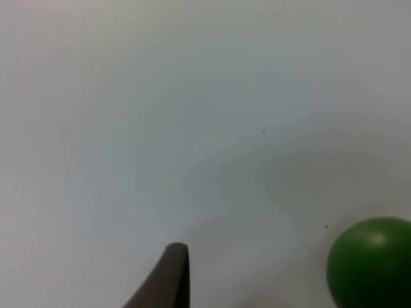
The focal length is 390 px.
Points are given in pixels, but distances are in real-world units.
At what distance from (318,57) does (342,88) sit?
2.4cm

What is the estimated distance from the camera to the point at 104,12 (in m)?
0.23

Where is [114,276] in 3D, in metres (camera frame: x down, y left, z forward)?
(0.046, 0.037, 0.162)

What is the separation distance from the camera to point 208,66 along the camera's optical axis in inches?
8.44

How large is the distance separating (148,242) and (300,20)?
158 mm

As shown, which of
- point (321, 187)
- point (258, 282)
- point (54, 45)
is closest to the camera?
point (258, 282)

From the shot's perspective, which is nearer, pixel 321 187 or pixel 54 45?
pixel 321 187

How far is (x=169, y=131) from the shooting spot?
0.20 meters

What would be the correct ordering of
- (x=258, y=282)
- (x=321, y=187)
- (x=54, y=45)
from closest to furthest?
(x=258, y=282), (x=321, y=187), (x=54, y=45)

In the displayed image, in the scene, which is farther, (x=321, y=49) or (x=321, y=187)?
(x=321, y=49)

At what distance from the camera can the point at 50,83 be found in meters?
0.20

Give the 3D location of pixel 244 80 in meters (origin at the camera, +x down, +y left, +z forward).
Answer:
(-0.046, -0.022, 0.212)

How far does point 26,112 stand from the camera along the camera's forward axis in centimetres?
19.4

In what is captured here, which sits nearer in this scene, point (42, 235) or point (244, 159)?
point (42, 235)

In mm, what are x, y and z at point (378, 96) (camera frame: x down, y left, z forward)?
(-37, -93, 212)

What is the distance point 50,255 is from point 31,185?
0.04 m

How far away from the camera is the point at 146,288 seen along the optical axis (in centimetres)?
8.8

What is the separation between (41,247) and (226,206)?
0.08 meters

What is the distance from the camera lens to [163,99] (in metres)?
0.20

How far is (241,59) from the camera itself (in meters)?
0.22

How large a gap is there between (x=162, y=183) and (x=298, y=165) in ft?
0.22

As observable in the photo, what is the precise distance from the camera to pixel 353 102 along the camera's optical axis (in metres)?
0.21

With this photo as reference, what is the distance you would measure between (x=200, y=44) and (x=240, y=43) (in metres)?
0.02
